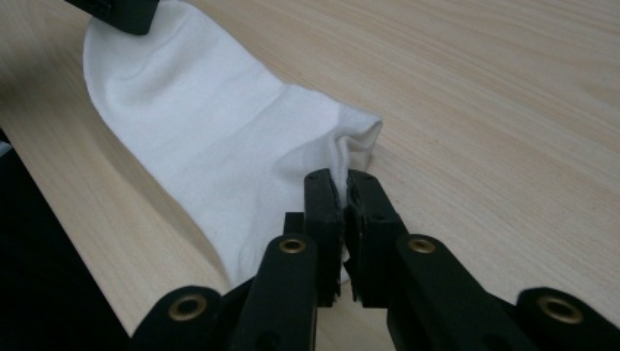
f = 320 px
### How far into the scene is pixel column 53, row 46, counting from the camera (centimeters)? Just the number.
24.2

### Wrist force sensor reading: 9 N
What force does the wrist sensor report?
The wrist sensor reports a force of 9 N.

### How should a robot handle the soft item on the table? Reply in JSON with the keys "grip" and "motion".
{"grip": "pinch a fold of the cloth firmly between the jaws", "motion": "lift slowly and avoid pulling hard so it doesn't stretch"}

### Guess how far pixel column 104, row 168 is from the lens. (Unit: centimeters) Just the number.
17.8

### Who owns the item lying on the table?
Can't tell from the photo.

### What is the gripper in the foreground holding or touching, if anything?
The edge of a white sock.

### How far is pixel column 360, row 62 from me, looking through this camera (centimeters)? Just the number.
19.7

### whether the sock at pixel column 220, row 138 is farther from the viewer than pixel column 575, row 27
no

